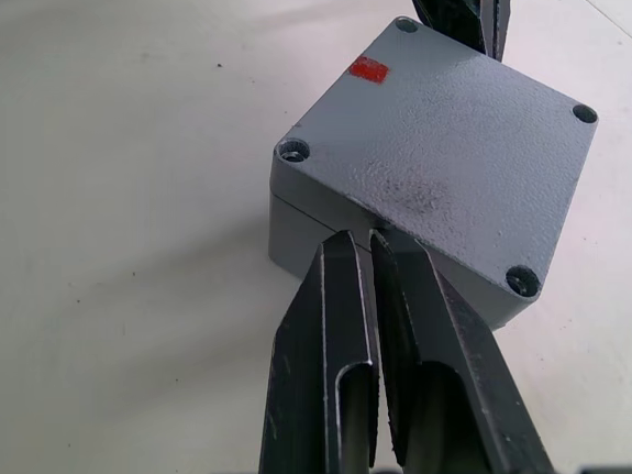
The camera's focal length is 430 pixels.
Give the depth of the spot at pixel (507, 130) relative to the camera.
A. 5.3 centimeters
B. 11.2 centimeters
B
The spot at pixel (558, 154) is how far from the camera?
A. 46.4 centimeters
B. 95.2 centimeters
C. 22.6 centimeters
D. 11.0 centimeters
D
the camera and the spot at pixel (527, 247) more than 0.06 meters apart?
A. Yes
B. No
A
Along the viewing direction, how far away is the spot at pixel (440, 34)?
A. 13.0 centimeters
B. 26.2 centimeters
A
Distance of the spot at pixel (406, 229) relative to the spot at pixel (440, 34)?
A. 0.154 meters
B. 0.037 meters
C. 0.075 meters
C
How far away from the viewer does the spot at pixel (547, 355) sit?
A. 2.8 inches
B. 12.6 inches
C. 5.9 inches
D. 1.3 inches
C
